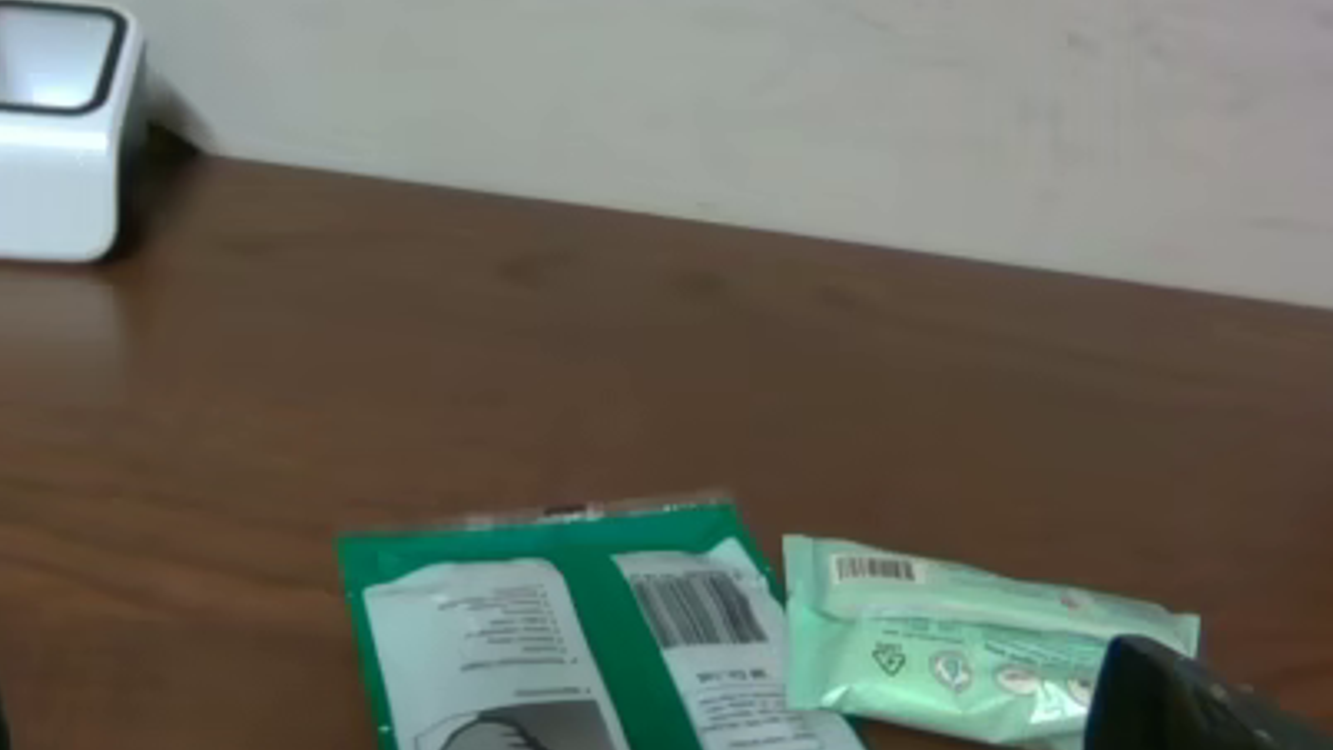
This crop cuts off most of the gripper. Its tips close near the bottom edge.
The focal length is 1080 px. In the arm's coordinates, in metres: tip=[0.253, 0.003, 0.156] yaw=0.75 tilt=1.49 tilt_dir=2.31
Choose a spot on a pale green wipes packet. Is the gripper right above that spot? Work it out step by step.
Pale green wipes packet: pixel (946, 648)
Spot straight below the gripper: below the image
Error right in the image: about 0.137 m
Error up in the image: about 0.166 m
Image right, in the arm's axes = (cos(yaw), sin(yaw)) = (cos(0.75), sin(0.75)) = (0.732, 0.682)
Image up, in the arm's axes = (-sin(yaw), cos(yaw)) = (-0.682, 0.732)
Move = error right * image right + error up * image up = 0.137 * (0.732, 0.682) + 0.166 * (-0.682, 0.732) = (-0.013, 0.215) m
Target = tip + move = (0.253, 0.003) + (-0.013, 0.215) = (0.240, 0.218) m
Distance to move = sqrt((-0.013)^2 + 0.215^2) = 0.215 m
Lined up (within 0.02 m)? 0.215 >= 0.02, so no
